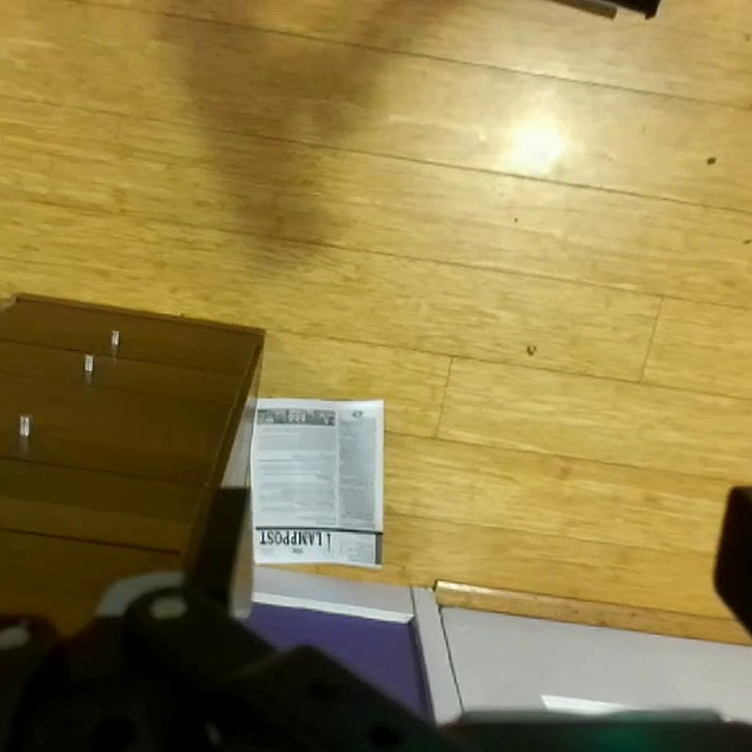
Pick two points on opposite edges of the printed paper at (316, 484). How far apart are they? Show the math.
True size ~ 28.0 cm
Edges: (316, 563), (318, 399)
Apparent size = sqrt((318 - 316)**2 + (563 - 399)**2) = 164 px
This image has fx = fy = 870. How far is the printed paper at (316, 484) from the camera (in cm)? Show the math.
Depth = focal length * true size / apparent size = 870 * 28.0 / 164 = 148.5 cm
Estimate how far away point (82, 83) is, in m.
1.216
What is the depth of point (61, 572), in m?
0.577
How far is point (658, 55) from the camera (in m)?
1.201
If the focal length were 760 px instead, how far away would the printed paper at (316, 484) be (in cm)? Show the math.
Depth = focal length * true size / apparent size = 760 * 28.0 / 164 = 129.8 cm
